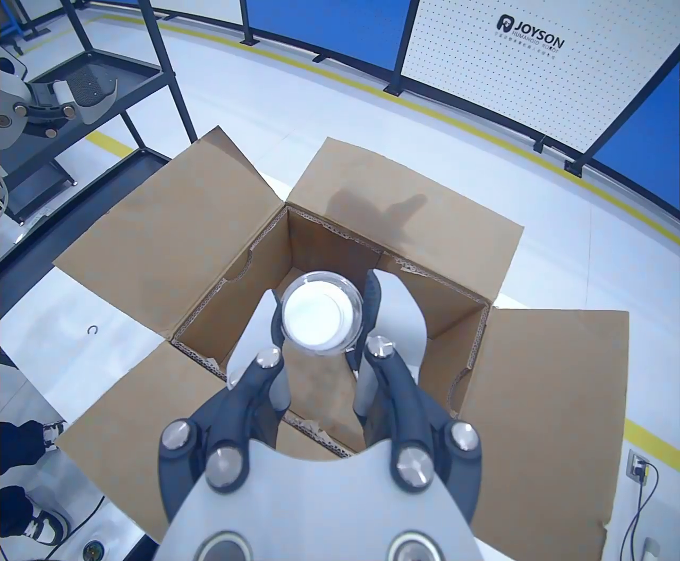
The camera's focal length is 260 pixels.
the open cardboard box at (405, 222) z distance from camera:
34 cm
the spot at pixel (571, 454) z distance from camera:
17 cm
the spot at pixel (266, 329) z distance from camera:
10 cm
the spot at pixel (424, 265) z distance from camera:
33 cm
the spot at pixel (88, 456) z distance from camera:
19 cm
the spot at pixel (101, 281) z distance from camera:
23 cm
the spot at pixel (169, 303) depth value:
27 cm
